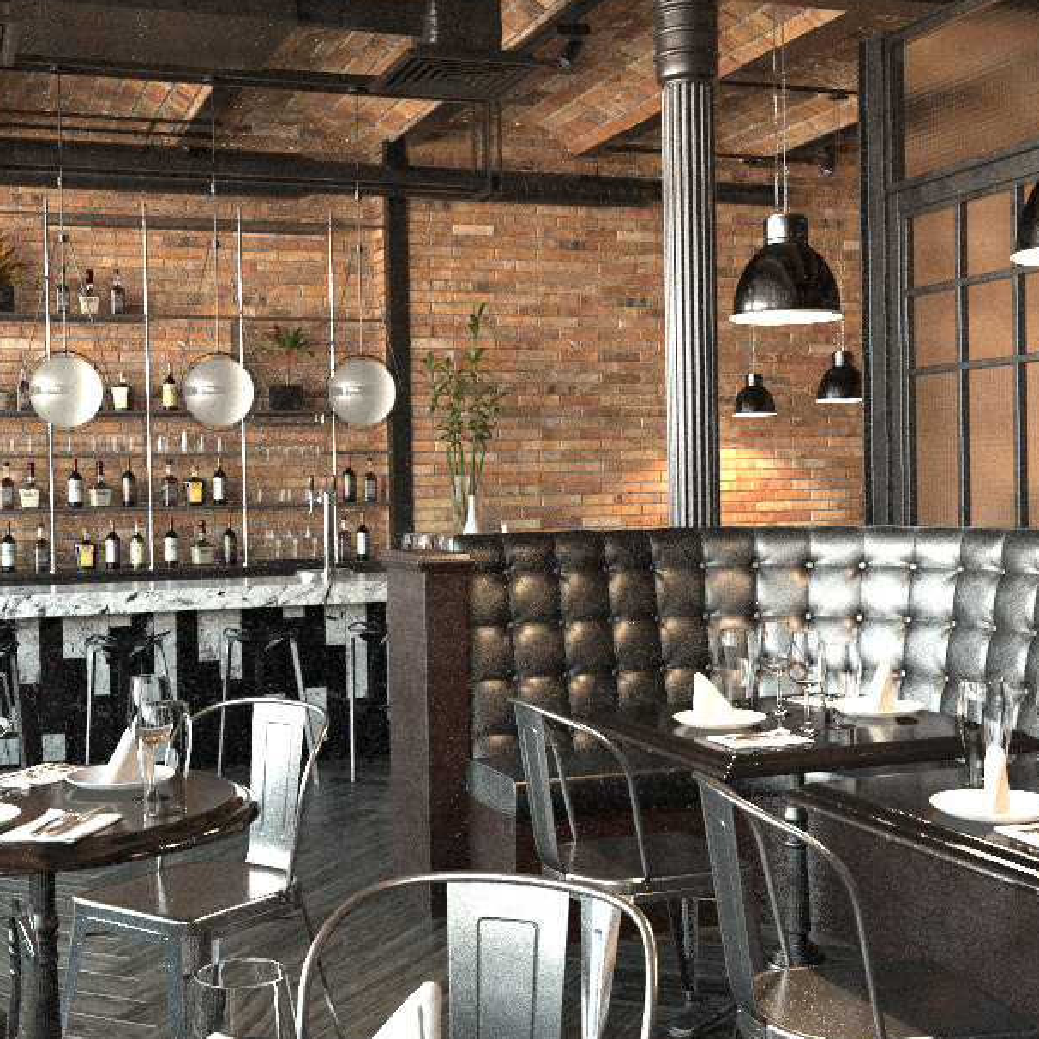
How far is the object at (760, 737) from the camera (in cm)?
357.7
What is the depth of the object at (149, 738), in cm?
303.0
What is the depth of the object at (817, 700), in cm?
417.3
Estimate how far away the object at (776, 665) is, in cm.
395.0
